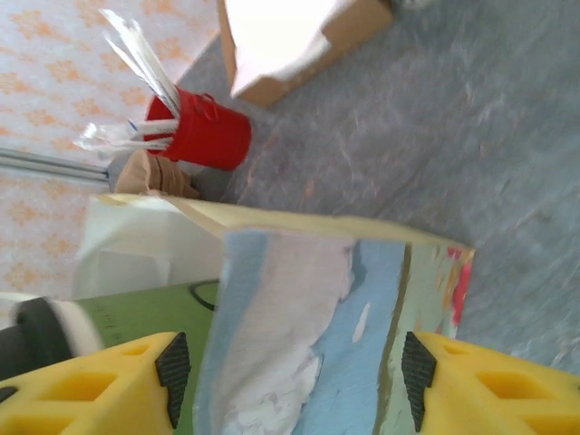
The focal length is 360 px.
- Using the camera on my hand, how far up or down is the brown box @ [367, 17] from where I point (mm)?
= up by 97
- For alignment with the red cup, what lateral step should the arm take (mm)?
= left by 107
- Fingertips: closer than 39mm to the black lid?
= No
- how far left or right do the fingers have to go to be in line with the brown box
(Unit: mm)
= right by 76
- Estimate how far from the lens the red cup is. (Unit: mm)
= 466
- How far does the arm still need to advance before the fingertips are even with the brown box (mm)?
= 349
